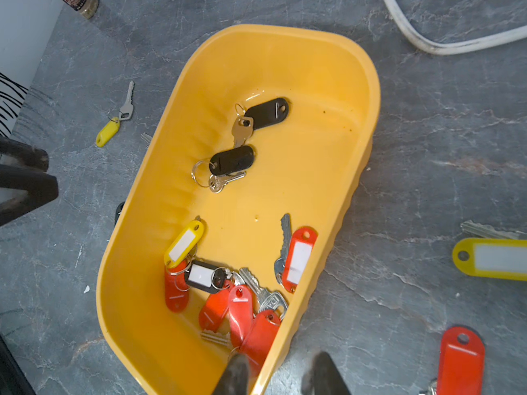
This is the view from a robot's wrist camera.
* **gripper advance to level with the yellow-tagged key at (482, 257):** 73 millimetres
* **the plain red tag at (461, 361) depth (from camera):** 160 millimetres
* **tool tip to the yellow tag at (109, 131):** 375 millimetres
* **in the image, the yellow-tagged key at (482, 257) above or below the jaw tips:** above
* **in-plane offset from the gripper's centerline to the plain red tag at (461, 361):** 106 millimetres right, 61 millimetres down
